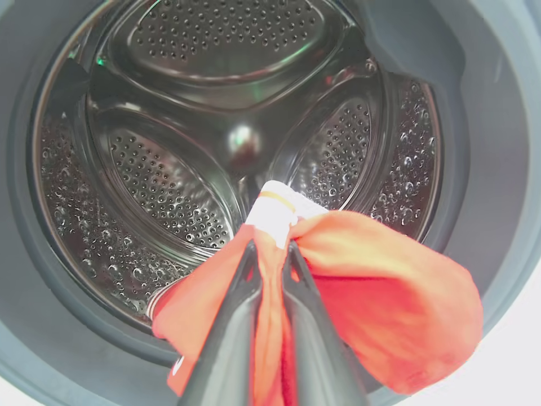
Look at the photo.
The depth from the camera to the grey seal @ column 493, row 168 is 14.8 cm.
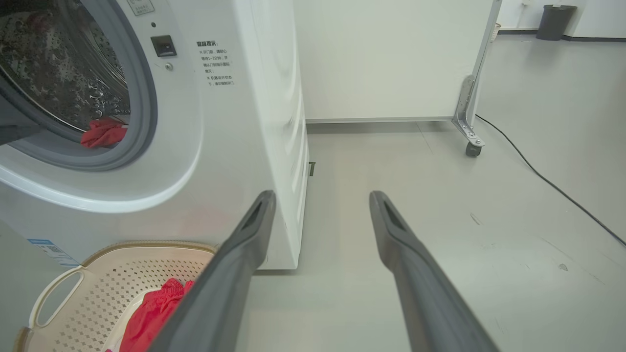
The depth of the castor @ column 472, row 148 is 81.0 cm.
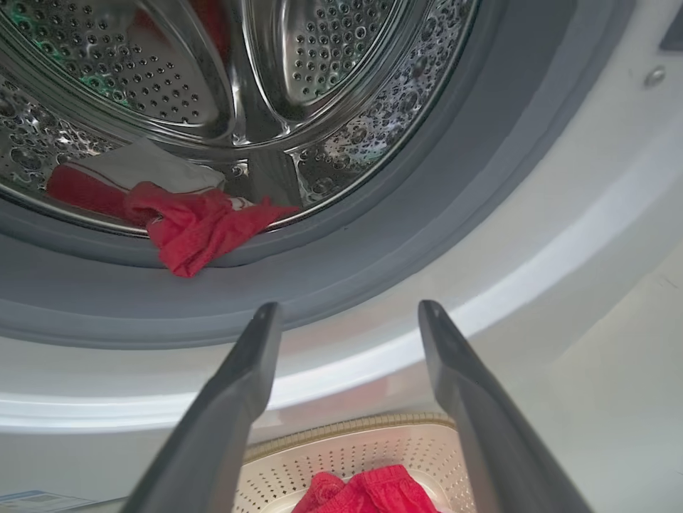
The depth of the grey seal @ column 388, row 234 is 19.1 cm.
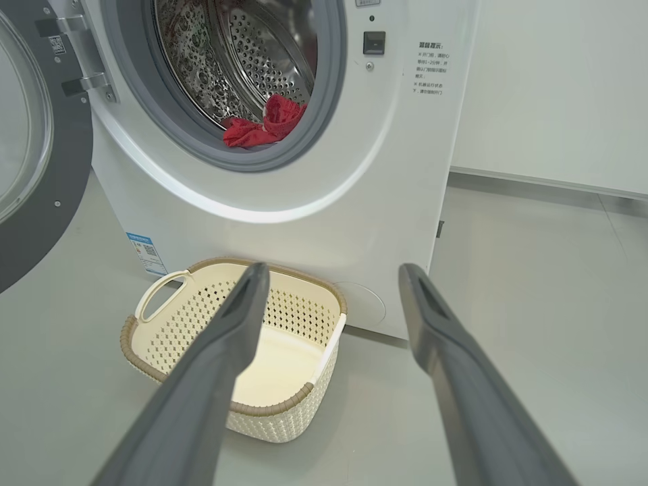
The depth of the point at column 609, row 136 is 80.9 cm.
